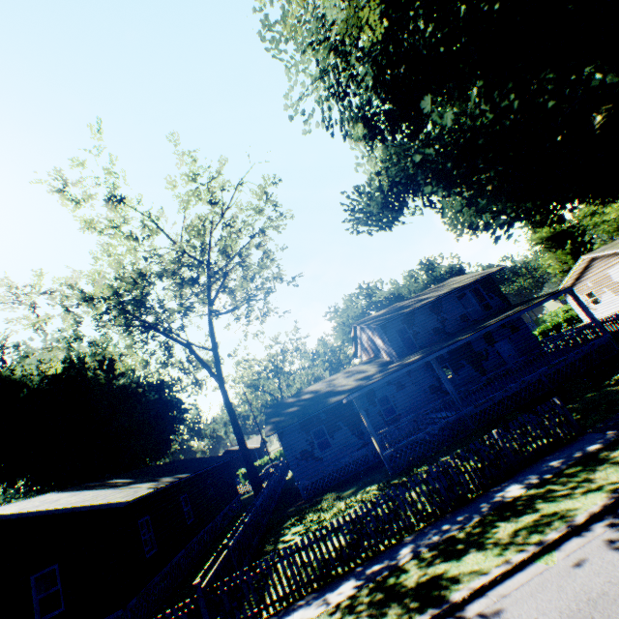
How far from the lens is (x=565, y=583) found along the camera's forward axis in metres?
5.14

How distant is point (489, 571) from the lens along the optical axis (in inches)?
238

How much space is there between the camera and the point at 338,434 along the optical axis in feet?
68.5

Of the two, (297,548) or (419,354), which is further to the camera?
(419,354)

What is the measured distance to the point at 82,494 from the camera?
15.0 m

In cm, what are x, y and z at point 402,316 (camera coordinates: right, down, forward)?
(717, 56, 2378)

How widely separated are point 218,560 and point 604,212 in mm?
43592

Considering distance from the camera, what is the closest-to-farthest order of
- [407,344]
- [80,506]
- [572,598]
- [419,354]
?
[572,598], [80,506], [419,354], [407,344]

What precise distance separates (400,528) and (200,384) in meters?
25.6

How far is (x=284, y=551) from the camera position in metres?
8.96

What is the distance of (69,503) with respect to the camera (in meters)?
13.0

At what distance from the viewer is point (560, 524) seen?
20.9 feet

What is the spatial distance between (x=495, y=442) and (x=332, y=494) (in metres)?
10.9

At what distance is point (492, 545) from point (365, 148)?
23.5m

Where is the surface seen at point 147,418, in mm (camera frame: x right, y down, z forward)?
(-16799, 11283, 32094)

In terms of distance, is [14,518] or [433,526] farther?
[14,518]

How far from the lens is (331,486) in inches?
758

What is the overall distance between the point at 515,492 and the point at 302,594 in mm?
6516

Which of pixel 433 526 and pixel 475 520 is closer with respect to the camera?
pixel 475 520

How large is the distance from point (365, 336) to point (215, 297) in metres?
15.3

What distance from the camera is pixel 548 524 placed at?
6.52 metres

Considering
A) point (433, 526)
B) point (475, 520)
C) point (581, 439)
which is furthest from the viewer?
point (581, 439)

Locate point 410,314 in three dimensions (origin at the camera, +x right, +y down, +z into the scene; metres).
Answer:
(7.78, 0.41, 23.83)
